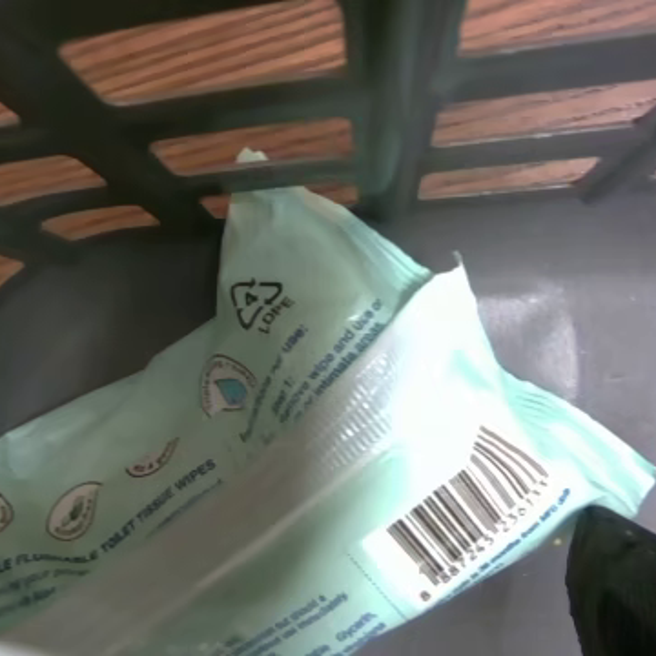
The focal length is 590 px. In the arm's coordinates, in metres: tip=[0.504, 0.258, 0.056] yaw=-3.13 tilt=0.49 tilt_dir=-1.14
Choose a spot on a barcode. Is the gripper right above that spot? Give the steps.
Barcode: pixel (447, 531)
Where the gripper would land: (241, 538)
Offset right in the picture ≈ 0.031 m
Offset up in the picture ≈ 0.006 m
Picture right, in the arm's axes = (cos(yaw), sin(yaw)) = (cos(-3.13), sin(-3.13)) = (-1.000, -0.012)
Picture up, in the arm's axes = (-sin(yaw), cos(yaw)) = (0.012, -1.000)
Move = offset right × picture right + offset up × picture up = 0.031 × (-1.000, -0.012) + 0.006 × (0.012, -1.000) = (-0.031, -0.006) m
Target = tip + move = (0.504, 0.258) + (-0.031, -0.006) = (0.473, 0.252) m
Distance to move = √((-0.031)² + (-0.006)²) = 0.032 m
Lined up (within 0.02 m)? 0.032 ≥ 0.02, so no
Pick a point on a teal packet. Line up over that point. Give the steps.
Teal packet: pixel (398, 465)
Where the gripper would land: (241, 538)
Offset right in the picture ≈ 0.023 m
Offset up in the picture ≈ 0.015 m
Picture right, in the arm's axes = (cos(yaw), sin(yaw)) = (cos(-3.13), sin(-3.13)) = (-1.000, -0.012)
Picture up, in the arm's axes = (-sin(yaw), cos(yaw)) = (0.012, -1.000)
Move = offset right × picture right + offset up × picture up = 0.023 × (-1.000, -0.012) + 0.015 × (0.012, -1.000) = (-0.023, -0.015) m
Target = tip + move = (0.504, 0.258) + (-0.023, -0.015) = (0.481, 0.243) m
Distance to move = √((-0.023)² + (-0.015)²) = 0.027 m
Lined up to begin with (within 0.02 m)? 0.027 ≥ 0.02, so no
